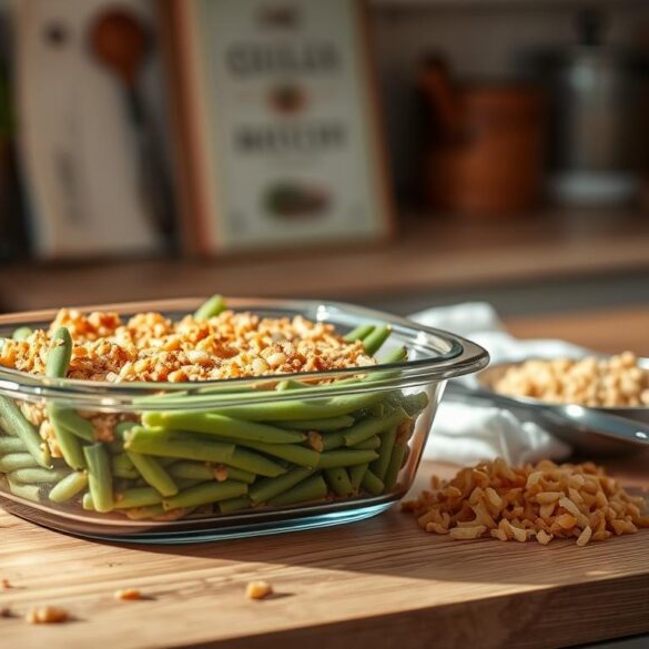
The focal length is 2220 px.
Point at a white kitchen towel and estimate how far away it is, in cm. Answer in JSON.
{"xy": [489, 418], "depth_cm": 99.9}
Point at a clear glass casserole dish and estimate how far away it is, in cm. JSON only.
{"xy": [195, 429], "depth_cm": 86.0}
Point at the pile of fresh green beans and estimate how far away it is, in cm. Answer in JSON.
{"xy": [194, 443], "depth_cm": 86.2}
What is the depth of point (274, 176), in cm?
163.5
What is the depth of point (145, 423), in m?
0.858
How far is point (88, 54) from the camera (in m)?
1.571
